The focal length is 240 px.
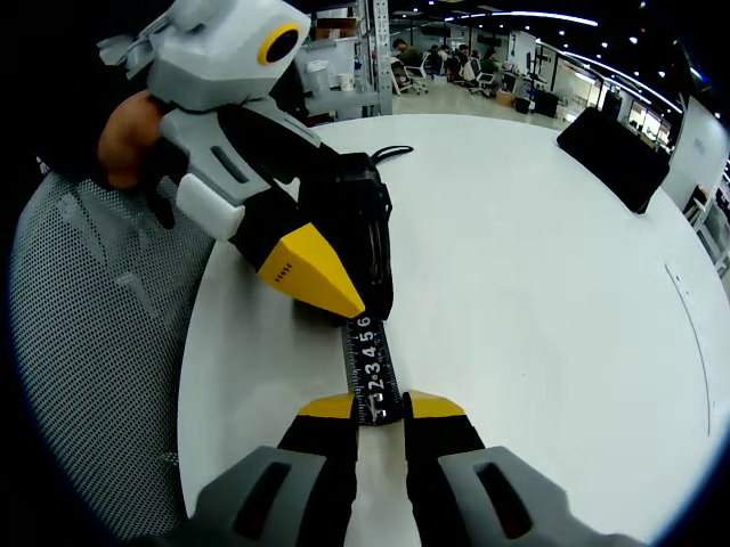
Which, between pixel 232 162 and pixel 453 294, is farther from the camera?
pixel 453 294

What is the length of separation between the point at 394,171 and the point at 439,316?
0.186 meters

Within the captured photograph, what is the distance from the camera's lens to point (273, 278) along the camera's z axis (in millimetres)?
98

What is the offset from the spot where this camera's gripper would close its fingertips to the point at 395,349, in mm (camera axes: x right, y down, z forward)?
(9, -20, 17)

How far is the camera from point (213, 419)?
116mm

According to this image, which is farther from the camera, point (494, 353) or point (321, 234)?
point (494, 353)

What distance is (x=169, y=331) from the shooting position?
153mm

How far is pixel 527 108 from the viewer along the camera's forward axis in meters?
2.574

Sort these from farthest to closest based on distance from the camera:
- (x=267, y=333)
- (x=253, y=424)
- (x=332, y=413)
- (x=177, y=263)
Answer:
(x=177, y=263), (x=267, y=333), (x=253, y=424), (x=332, y=413)

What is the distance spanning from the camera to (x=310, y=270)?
96mm

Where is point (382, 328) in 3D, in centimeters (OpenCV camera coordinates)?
(0.5, 2.6, 12.8)

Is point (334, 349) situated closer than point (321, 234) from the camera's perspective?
No

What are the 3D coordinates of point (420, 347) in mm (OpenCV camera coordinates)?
(28, 41, 142)

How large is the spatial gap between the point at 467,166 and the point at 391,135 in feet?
0.466

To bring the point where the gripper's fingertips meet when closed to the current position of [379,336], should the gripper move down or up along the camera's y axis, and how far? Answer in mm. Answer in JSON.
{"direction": "up", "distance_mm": 32}

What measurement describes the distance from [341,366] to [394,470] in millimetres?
70

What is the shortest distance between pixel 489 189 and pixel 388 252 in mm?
189

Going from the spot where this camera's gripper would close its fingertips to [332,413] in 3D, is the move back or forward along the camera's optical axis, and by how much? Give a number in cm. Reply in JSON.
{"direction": "back", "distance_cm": 4.3}

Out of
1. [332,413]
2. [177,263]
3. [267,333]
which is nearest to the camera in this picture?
[332,413]

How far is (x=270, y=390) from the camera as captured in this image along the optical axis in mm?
130

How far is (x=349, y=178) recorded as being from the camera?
0.109 metres

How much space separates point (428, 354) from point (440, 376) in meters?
0.016

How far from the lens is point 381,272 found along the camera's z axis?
0.385 ft

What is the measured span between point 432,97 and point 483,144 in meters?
3.614

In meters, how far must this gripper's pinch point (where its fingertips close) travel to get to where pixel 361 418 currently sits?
0.027

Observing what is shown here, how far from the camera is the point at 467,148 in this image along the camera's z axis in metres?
0.298

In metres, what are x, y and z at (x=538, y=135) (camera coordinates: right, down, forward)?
(0.362, -0.319, 0.368)
